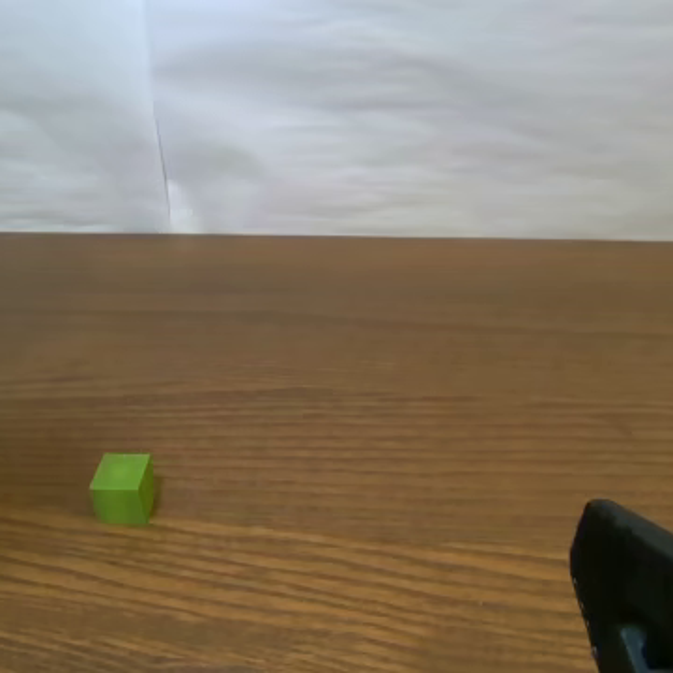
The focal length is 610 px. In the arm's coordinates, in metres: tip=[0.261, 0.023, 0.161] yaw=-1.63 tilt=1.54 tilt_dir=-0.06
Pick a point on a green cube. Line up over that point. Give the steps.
Green cube: at (122, 486)
Going straight down, the gripper lands: below the image
Offset right in the image ≈ -0.088 m
Offset up in the image ≈ 0.168 m
Image right, in the arm's axes = (cos(yaw), sin(yaw)) = (cos(-1.63), sin(-1.63)) = (-0.059, -0.998)
Image up, in the arm's axes = (-sin(yaw), cos(yaw)) = (0.998, -0.059)
Move = offset right * image right + offset up * image up = -0.088 * (-0.059, -0.998) + 0.168 * (0.998, -0.059) = (0.173, 0.078) m
New position = tip + move = (0.261, 0.023) + (0.173, 0.078) = (0.434, 0.101) m
Distance to move = sqrt(0.173^2 + 0.078^2) = 0.190 m
Lined up to begin with (within 0.02 m)? 0.190 >= 0.02, so no
